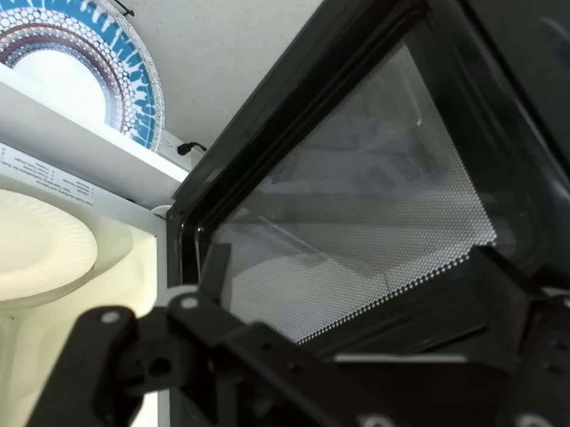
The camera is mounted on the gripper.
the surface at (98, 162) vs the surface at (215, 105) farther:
surface at (215, 105)
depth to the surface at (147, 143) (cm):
89.0
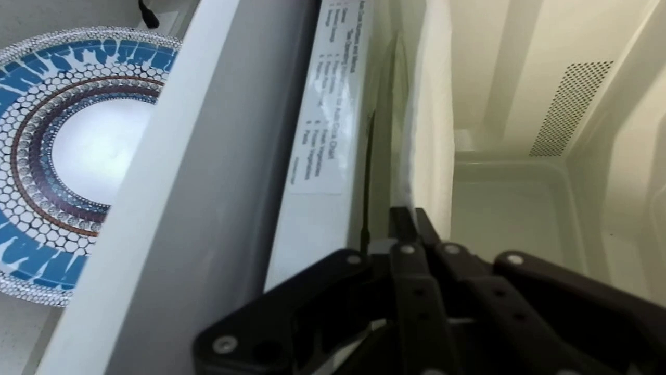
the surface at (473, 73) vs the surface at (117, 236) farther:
surface at (473, 73)
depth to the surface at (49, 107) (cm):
51.9
